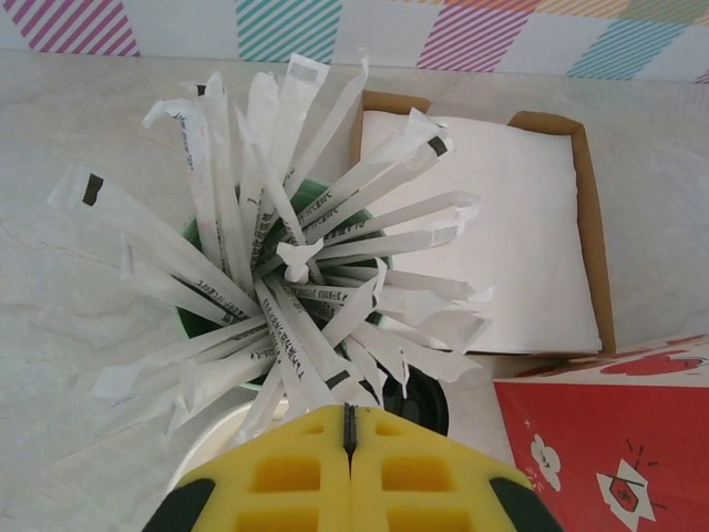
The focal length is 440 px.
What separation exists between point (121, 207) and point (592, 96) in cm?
51.1

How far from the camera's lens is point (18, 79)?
36.5 cm

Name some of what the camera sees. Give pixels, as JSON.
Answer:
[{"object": "packet cup", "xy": [277, 298]}]

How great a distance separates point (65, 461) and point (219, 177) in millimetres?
249

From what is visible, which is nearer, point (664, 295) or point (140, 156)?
point (140, 156)

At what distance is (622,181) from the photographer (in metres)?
0.45

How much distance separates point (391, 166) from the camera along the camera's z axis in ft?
0.63

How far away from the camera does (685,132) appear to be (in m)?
0.49

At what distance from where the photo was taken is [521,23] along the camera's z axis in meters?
0.40

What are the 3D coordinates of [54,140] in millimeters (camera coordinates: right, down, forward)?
(-243, -105, 357)

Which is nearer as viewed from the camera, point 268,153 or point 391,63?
point 268,153

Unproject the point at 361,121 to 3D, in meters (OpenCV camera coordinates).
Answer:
(0.011, -0.122, 0.364)

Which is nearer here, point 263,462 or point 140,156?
point 263,462

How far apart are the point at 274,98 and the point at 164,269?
8.1 centimetres

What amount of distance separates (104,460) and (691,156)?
638 mm

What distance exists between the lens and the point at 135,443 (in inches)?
12.08

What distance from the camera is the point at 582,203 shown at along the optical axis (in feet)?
1.25

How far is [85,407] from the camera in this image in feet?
1.01
